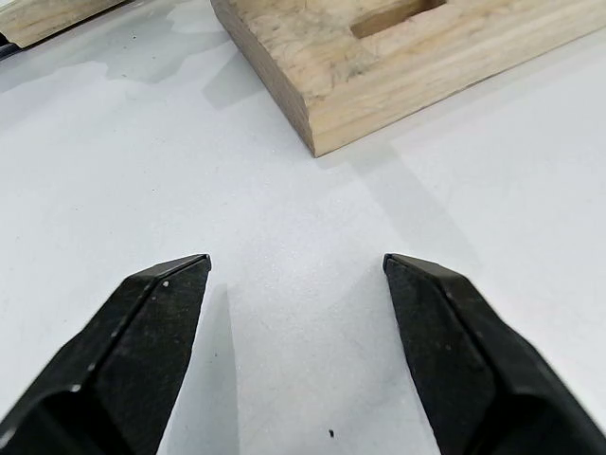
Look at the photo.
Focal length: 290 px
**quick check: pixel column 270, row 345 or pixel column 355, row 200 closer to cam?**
Looking at pixel column 270, row 345 and pixel column 355, row 200, what sits nearer the lens is pixel column 270, row 345.

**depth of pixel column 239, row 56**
The distance between the lens and pixel column 239, row 56 is 0.178 meters.

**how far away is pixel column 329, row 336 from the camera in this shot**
Measured from the camera, pixel column 329, row 336 is 0.098 meters away.

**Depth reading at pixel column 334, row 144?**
The distance from the camera to pixel column 334, row 144 is 0.131 meters.

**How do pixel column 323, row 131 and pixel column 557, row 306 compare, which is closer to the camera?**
For pixel column 323, row 131 versus pixel column 557, row 306, closer to the camera is pixel column 557, row 306.

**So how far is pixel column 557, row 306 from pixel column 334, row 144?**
Pixel column 334, row 144 lies at a distance from pixel column 557, row 306 of about 0.102 meters.

